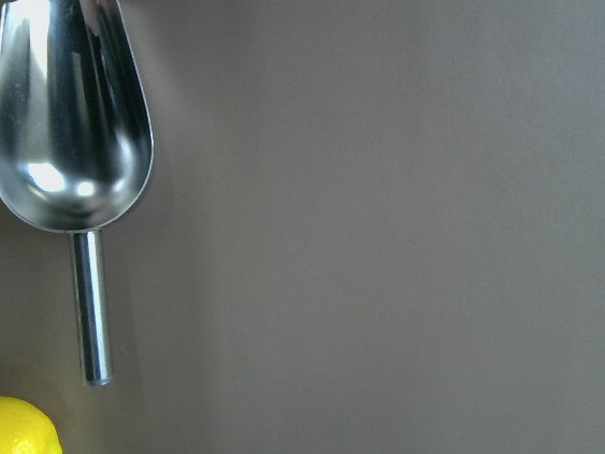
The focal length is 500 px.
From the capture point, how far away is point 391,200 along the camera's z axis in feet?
1.110

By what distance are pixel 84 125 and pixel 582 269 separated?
13.69 inches

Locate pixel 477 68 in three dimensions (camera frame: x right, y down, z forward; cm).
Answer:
(11.3, -10.3, 32.0)

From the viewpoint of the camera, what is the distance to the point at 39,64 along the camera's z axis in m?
0.298

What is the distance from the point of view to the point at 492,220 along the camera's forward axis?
34.2cm

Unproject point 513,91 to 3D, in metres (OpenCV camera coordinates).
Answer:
(0.137, -0.088, 0.323)

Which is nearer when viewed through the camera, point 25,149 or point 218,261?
point 25,149

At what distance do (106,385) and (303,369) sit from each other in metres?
0.145

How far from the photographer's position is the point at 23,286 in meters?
0.349

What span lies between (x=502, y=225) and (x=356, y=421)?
0.179 meters

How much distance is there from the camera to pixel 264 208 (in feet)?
1.111

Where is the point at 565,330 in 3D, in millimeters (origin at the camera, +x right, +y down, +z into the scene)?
(191, 75, 361)

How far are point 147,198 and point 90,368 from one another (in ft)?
0.374

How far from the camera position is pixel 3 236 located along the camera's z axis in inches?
13.44

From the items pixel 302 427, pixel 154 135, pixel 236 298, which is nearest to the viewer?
pixel 154 135

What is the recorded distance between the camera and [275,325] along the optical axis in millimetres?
357

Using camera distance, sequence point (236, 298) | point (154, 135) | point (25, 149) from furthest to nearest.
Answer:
point (236, 298), point (154, 135), point (25, 149)

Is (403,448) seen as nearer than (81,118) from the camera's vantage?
No

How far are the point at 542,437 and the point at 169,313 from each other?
0.296 meters

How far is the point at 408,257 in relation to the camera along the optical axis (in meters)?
0.347

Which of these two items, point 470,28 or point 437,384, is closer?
point 470,28

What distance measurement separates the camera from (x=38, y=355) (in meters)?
0.360

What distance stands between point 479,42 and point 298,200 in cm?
15.4
